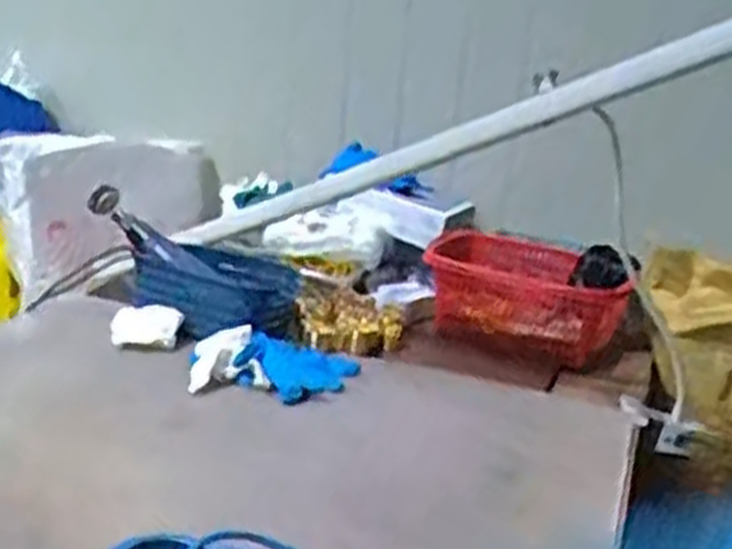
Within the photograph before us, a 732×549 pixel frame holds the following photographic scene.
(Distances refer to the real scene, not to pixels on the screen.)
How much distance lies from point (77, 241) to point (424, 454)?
75.3 centimetres

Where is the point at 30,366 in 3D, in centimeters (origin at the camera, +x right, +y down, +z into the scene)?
(-39.1, 10.7, 113.6)

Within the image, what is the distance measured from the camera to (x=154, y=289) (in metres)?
1.28

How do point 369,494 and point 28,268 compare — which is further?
point 28,268

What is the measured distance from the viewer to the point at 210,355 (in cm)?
113.4

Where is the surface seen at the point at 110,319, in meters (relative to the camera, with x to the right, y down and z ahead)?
(-0.319, 0.056, 1.224)

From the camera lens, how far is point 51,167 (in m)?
1.48

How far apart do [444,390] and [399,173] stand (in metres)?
0.51

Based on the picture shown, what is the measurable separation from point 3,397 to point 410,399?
0.46 metres

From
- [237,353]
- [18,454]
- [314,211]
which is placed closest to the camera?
[18,454]

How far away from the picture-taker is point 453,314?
1.35m

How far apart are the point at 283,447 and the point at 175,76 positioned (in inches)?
37.78

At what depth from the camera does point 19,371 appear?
3.700 ft

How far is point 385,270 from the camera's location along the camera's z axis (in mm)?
1492

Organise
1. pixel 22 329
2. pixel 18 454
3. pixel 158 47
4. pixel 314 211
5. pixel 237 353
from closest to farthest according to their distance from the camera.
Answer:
pixel 18 454 → pixel 237 353 → pixel 22 329 → pixel 314 211 → pixel 158 47

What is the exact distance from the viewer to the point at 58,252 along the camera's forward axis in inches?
60.49

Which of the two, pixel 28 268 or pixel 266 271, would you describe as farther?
pixel 28 268

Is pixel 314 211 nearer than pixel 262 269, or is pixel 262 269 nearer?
pixel 262 269

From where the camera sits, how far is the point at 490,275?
4.299ft

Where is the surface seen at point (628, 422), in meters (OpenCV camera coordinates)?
(0.315, 0.178, 1.181)

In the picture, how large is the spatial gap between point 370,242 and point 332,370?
345 millimetres

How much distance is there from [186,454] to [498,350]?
0.45m

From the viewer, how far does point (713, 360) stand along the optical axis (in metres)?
1.37
